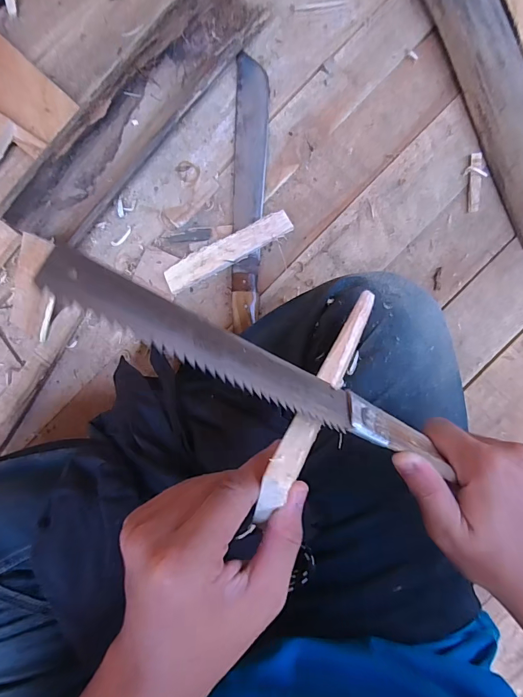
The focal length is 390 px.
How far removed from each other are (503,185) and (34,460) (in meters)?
0.623

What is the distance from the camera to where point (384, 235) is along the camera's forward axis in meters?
0.510

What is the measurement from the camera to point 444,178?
0.510m

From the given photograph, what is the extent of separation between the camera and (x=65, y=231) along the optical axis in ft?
1.724

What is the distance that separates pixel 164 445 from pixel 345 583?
0.196 meters

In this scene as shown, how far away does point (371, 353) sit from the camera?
0.315 m

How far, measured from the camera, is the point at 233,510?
18.1cm

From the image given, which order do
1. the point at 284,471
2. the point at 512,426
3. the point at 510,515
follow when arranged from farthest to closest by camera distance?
the point at 512,426
the point at 510,515
the point at 284,471

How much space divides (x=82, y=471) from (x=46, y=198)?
0.368 metres

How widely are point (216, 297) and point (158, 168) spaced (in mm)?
195

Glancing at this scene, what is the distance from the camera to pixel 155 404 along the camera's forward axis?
1.241ft

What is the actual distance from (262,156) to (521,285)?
37.8 cm

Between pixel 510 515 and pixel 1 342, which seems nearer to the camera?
pixel 510 515

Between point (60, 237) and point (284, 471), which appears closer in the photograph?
point (284, 471)

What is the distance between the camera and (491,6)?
477 millimetres

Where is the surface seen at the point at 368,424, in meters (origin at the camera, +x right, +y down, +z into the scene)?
(0.059, 0.042, 0.214)

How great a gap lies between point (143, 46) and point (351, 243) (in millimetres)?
349

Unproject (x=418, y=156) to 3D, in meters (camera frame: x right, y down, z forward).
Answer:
(0.208, -0.254, 0.513)

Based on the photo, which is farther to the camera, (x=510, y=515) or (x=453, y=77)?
(x=453, y=77)

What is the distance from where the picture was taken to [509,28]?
0.472 metres

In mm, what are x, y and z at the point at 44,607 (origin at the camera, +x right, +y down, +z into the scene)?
(-174, 208, 311)

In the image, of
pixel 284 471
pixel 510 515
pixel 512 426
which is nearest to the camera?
pixel 284 471

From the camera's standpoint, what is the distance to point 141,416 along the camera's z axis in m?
0.372
